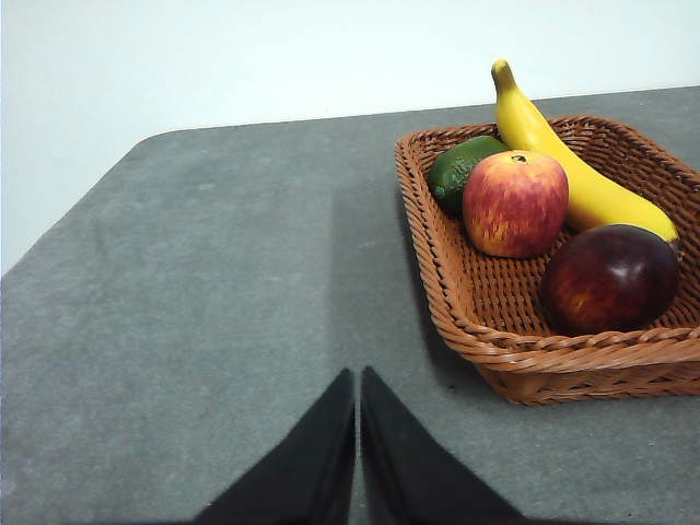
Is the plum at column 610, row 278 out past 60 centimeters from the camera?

no

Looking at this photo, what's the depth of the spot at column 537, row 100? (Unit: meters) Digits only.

0.698

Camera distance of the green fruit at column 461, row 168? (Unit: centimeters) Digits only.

37.9

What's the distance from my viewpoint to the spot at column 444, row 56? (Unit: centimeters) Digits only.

66.3

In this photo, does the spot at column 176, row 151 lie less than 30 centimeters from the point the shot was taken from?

no

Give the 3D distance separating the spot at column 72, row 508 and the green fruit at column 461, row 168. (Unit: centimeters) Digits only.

31.7

